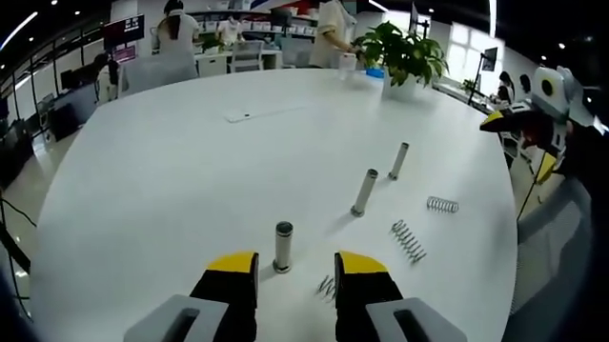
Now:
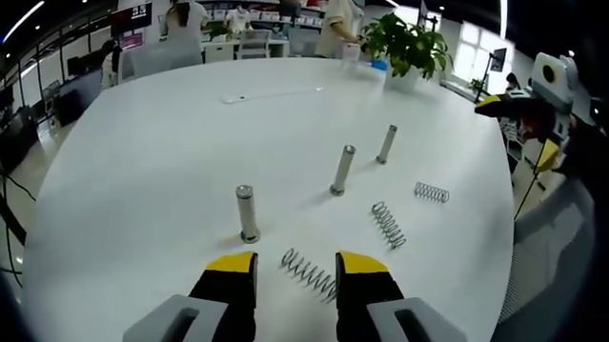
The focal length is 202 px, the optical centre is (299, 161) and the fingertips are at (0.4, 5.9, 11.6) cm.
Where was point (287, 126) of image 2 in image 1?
[296, 145]
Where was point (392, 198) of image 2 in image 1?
[407, 214]
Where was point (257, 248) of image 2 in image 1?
[291, 276]
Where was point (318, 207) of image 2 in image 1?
[342, 229]
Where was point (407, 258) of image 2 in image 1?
[425, 271]
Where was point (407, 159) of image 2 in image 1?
[416, 173]
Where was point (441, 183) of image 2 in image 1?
[450, 194]
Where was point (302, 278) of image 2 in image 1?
[328, 295]
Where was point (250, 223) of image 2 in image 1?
[285, 255]
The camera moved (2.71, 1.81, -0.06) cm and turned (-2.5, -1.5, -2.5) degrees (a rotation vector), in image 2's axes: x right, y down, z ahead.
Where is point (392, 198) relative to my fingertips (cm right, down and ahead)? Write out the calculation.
Same point in image 1: (407, 214)
Lens distortion: too large to triangulate
Estimated depth ≈ 22.0 cm
Right of the camera ≈ 11.1 cm
Down from the camera ≈ 4.4 cm
Offset = (right, down, depth) - fingertips = (11.1, 4.4, 22.0) - (0.4, 5.9, 11.6) = (10.7, -1.5, 10.4) cm
Would the fingertips close on that exact spot? no
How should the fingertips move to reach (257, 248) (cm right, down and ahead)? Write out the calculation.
Same point in image 1: (291, 276)
Lens distortion: significant, but it mostly cancels in the depth
Corrected for the turn = (291, 276) rotated by (2.5, 1.5, 2.5) degrees = (292, 264)
Disparity in x = 292 - 257 = 35 px
Pixels from centre = 292 - 299 = -7 px
Depth = (focal length × move right - pixels from centre × move ahead) / disparity = (202 × 2.71 - (-7) × (-0.06)) / 35 = (547.42 - 0.42) / 35 = 547 / 35 = 15.6 cm
Right of the camera ≈ -3.5 cm
Down from the camera ≈ 7.3 cm
Offset = (right, down, depth) - fingertips = (-3.5, 7.3, 15.6) - (0.4, 5.9, 11.6) = (-3.9, 1.4, 4.0) cm
Would the fingertips close on that exact spot? no
